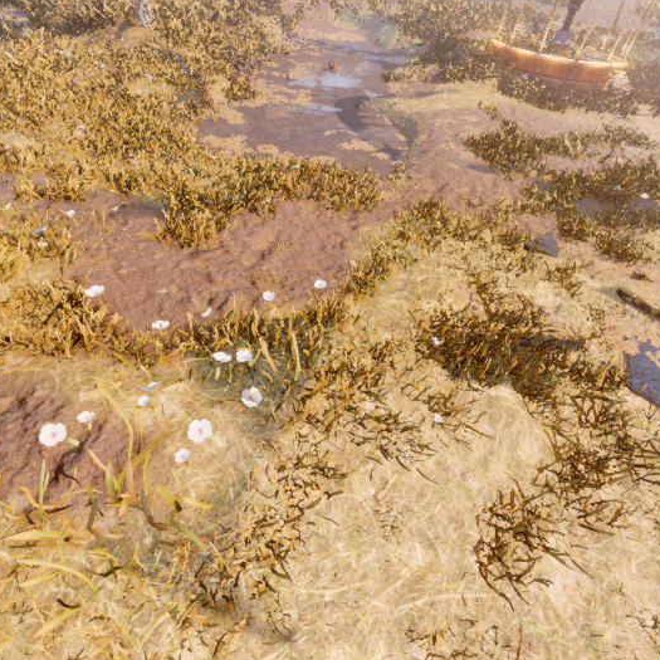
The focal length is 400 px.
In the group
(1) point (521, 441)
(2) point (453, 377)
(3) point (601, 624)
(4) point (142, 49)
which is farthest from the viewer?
(4) point (142, 49)

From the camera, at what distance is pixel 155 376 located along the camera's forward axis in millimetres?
5370

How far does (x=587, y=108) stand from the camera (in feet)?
61.4

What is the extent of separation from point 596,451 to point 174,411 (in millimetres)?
5595

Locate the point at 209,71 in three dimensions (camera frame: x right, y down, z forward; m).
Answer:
(-5.01, -10.78, 16.83)

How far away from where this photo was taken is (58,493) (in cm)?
413

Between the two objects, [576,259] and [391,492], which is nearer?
[391,492]

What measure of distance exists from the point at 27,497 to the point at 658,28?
51.5 meters

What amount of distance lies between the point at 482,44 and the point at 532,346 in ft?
85.9

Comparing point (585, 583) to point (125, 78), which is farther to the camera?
point (125, 78)

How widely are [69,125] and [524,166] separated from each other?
14.3 meters

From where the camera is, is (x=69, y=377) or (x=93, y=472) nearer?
(x=93, y=472)

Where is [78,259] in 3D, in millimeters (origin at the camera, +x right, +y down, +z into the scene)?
(-4486, -1257, 7243)

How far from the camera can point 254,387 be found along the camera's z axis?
15.9ft

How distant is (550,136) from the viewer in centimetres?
1564

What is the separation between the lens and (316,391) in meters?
4.92

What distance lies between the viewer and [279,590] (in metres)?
4.06

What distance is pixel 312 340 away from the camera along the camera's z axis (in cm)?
569

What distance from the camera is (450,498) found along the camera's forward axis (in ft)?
16.3

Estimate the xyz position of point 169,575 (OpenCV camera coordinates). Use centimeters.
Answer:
(-152, 232, 383)

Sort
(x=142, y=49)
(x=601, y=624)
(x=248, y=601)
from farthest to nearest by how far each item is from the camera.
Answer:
1. (x=142, y=49)
2. (x=601, y=624)
3. (x=248, y=601)

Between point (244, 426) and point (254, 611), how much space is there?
1869mm

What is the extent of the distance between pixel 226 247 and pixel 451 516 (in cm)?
617
